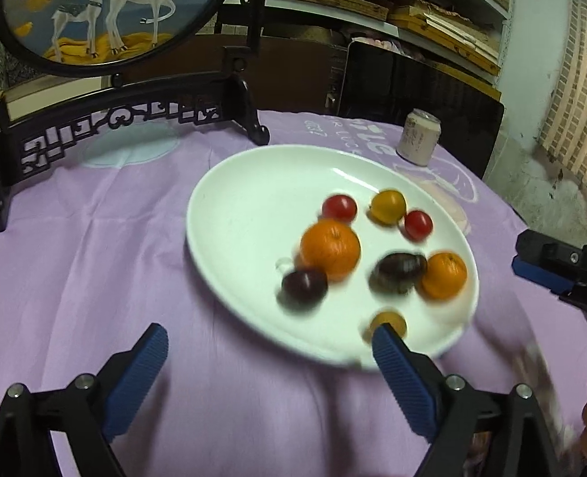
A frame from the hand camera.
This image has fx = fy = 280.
Can you see a white plate? True or false? True
